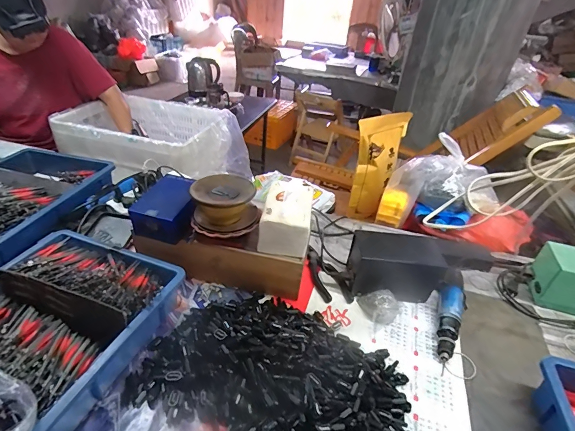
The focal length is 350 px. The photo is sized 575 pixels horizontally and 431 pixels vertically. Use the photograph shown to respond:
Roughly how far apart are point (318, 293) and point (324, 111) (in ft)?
6.800

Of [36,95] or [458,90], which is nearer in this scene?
[36,95]

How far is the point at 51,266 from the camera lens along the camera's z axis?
0.588m

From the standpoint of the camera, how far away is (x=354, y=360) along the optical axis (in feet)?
1.815

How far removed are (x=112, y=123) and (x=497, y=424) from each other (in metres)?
1.416

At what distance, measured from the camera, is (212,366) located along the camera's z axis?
1.681ft

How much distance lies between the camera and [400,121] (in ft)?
3.383

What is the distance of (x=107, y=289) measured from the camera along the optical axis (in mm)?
543

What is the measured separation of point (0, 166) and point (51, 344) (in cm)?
61.0

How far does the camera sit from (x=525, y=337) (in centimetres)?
65.8

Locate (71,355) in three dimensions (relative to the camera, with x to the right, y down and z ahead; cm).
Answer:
(-31.4, 20.5, 48.9)

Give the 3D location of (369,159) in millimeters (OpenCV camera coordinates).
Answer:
(230, -156, 986)

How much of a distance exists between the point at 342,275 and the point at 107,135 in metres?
0.853

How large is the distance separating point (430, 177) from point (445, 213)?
0.331ft

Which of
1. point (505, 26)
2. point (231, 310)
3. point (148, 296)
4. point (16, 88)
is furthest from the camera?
point (505, 26)

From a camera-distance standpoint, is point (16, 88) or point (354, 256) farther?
point (16, 88)

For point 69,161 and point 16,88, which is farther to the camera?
point 16,88

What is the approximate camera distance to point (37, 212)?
0.727 metres

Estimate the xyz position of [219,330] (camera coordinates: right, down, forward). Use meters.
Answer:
(-0.109, 0.184, 0.549)

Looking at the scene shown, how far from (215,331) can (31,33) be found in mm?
1118

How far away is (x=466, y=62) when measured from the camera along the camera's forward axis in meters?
1.656

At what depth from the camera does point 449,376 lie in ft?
1.883

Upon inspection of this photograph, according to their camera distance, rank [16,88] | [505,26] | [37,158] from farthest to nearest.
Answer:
[505,26] → [16,88] → [37,158]
